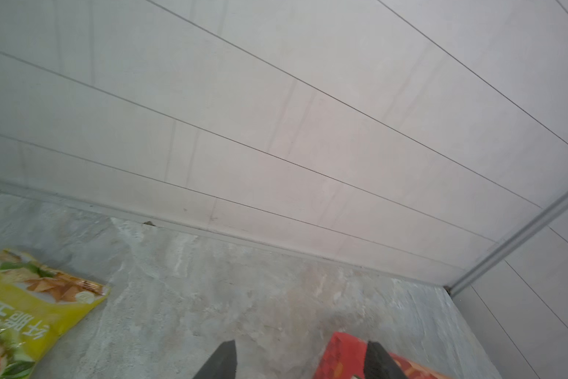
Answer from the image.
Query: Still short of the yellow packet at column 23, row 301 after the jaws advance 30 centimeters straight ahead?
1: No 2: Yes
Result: 1
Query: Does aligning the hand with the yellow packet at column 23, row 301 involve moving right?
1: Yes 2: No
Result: 2
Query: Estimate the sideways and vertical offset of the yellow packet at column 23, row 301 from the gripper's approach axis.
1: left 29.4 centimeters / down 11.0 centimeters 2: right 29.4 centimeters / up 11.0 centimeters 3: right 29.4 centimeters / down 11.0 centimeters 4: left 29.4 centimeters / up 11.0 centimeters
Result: 1
